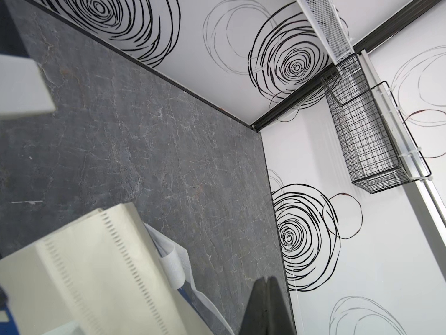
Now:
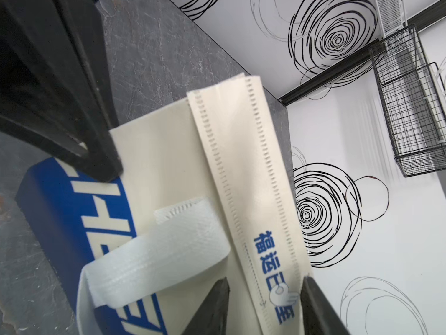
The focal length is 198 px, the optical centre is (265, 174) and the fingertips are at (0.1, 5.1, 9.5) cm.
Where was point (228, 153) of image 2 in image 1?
[88, 287]
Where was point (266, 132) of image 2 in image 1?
[133, 257]
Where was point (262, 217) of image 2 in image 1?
[141, 332]
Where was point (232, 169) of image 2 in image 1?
[95, 301]
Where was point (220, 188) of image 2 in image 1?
[83, 322]
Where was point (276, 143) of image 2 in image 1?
[150, 259]
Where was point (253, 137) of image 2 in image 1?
[119, 264]
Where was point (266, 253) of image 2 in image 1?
out of view
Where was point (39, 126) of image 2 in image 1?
out of view
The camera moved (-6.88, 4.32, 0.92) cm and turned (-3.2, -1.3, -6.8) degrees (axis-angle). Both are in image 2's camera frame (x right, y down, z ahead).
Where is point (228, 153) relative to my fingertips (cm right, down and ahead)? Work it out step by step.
Match in image 1: (88, 287)
Lens distortion: small
Without the rotation = (88, 287) rotated by (3.2, 1.3, 6.8) degrees = (90, 251)
Disparity in x = 90 - 228 = -138 px
Pixels from centre = 90 - 265 = -175 px
Depth = (focal length × move right - pixels from centre × move ahead) / disparity = (198 × (-6.88) - (-175) × 0.92) / (-138) = (-1362.24 - (-161)) / (-138) = -1201.24 / (-138) = 8.7 cm
Right of the camera = (x - centre x) × depth / focal length = (228 - 265) × 8.7 / 198 = -1.6 cm
Down from the camera = (y - centre y) × depth / focal length = (153 - 174) × 8.7 / 198 = -0.9 cm
Offset = (right, down, depth) - fingertips = (-1.6, -0.9, 8.7) - (0.1, 5.1, 9.5) = (-1.7, -6.0, -0.8) cm
Is that point where the fingertips would close? no
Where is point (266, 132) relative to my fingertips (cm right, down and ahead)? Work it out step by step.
Match in image 1: (133, 257)
Lens distortion: small
Without the rotation = (133, 257) rotated by (3.2, 1.3, 6.8) degrees = (134, 228)
Disparity in x = 134 - 266 = -132 px
Pixels from centre = 134 - 265 = -131 px
Depth = (focal length × move right - pixels from centre × move ahead) / disparity = (198 × (-6.88) - (-131) × 0.92) / (-132) = (-1362.24 - (-120.52)) / (-132) = -1241.72 / (-132) = 9.4 cm
Right of the camera = (x - centre x) × depth / focal length = (266 - 265) × 9.4 / 198 = 0.0 cm
Down from the camera = (y - centre y) × depth / focal length = (132 - 174) × 9.4 / 198 = -2.0 cm
Offset = (right, down, depth) - fingertips = (0.0, -2.0, 9.4) - (0.1, 5.1, 9.5) = (-0.1, -7.1, -0.1) cm
Is that point where the fingertips would close? no
